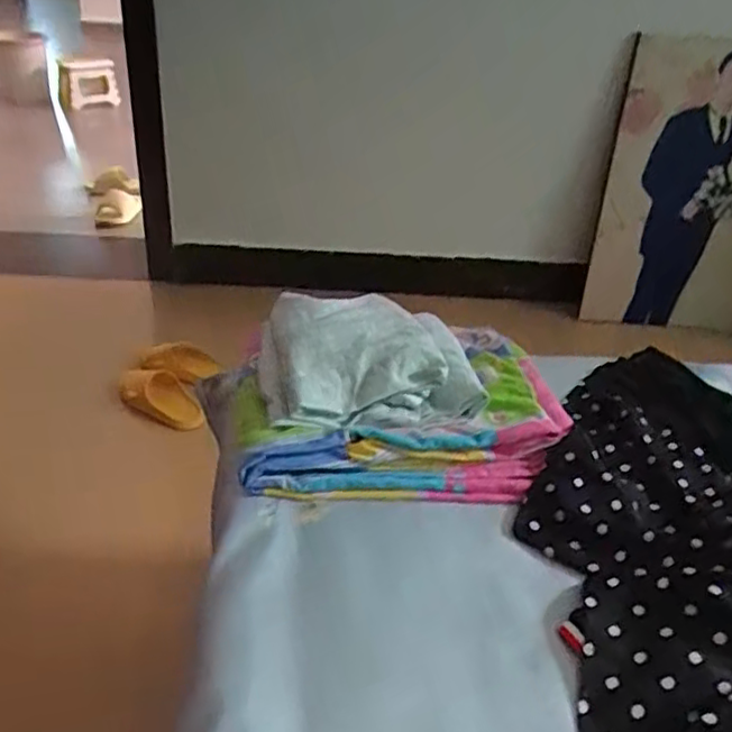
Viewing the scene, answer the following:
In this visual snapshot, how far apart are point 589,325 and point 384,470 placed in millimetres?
1559

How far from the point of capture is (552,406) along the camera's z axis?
739mm

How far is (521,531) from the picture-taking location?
66.5 centimetres

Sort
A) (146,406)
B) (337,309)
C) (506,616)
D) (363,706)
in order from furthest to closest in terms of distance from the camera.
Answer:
1. (146,406)
2. (337,309)
3. (506,616)
4. (363,706)

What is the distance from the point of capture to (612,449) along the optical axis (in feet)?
2.51

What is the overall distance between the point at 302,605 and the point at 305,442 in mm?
150

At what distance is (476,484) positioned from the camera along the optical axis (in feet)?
2.30

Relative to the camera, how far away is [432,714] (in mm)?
518

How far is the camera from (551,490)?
68.3 centimetres

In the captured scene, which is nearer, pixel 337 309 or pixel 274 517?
pixel 274 517

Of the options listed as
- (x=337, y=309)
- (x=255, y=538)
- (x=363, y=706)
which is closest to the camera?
(x=363, y=706)

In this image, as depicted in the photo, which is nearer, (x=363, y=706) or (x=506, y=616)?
(x=363, y=706)

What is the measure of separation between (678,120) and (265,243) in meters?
1.11

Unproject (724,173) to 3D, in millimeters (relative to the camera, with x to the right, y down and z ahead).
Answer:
(954, -512, 1928)

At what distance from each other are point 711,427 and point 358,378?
0.39 metres

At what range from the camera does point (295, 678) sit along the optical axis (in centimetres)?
54.1

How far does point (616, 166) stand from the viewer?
6.303ft

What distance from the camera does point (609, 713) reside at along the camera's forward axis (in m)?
0.52

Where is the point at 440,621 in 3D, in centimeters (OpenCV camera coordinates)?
(5.8, 20.0, 56.7)

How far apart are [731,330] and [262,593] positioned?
1884mm

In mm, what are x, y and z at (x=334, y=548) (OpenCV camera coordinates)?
(-28, 158, 628)

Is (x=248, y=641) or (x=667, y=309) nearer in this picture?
(x=248, y=641)

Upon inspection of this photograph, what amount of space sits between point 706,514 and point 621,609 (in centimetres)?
16.1
